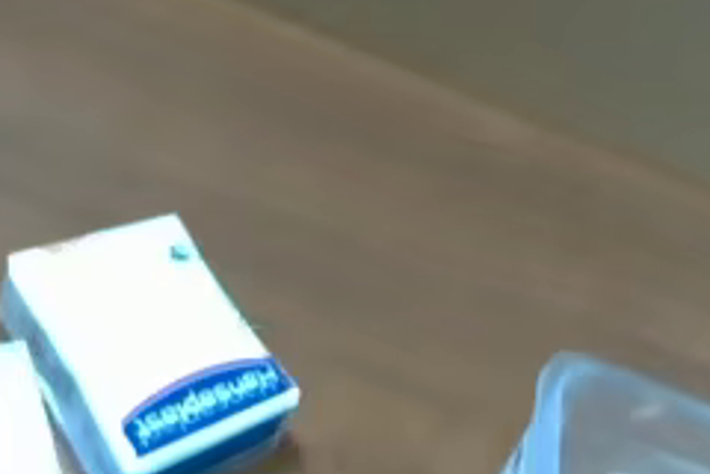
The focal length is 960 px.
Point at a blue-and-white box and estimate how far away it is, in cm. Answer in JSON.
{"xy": [167, 386], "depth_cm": 36.3}
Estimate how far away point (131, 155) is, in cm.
51.9
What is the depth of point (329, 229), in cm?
53.4
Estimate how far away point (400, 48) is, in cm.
68.8
